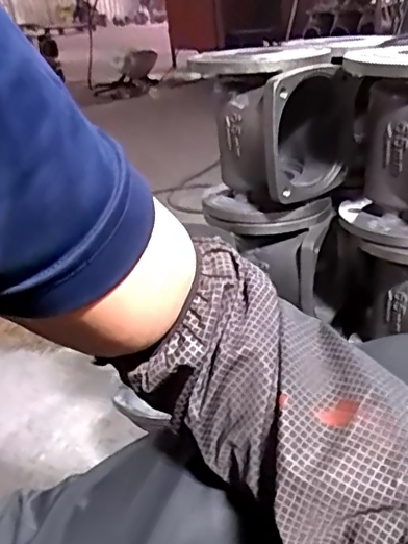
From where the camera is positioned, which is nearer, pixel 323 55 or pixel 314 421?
pixel 314 421

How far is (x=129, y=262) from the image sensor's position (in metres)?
0.251

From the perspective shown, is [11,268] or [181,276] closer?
[11,268]

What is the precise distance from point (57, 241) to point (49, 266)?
0.010 meters

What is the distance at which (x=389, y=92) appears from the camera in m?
0.644

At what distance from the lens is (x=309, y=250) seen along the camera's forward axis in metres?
0.747

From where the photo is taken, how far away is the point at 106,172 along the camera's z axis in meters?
0.252

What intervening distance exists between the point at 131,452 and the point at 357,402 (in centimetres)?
16.0

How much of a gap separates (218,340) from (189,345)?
14mm

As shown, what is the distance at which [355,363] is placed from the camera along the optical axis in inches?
11.38

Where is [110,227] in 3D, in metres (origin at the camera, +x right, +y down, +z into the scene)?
(-0.038, -0.018, 0.245)

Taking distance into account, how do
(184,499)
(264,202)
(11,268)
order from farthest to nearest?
(264,202)
(184,499)
(11,268)

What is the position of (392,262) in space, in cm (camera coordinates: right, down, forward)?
(22.0, -1.2, 67.0)

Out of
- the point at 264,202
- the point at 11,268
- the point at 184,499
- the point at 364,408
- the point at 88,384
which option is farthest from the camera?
the point at 88,384

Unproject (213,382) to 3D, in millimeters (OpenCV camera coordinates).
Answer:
(5, 55, 289)

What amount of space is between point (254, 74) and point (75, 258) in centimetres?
49.5

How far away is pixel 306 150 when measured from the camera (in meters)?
0.830

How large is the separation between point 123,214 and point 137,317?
4.8 cm

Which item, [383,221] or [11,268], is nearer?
[11,268]

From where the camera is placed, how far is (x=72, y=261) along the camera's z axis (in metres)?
0.239

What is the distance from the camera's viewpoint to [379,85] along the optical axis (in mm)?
658

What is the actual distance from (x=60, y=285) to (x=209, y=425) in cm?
10.9

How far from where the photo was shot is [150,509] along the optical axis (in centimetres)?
33.2
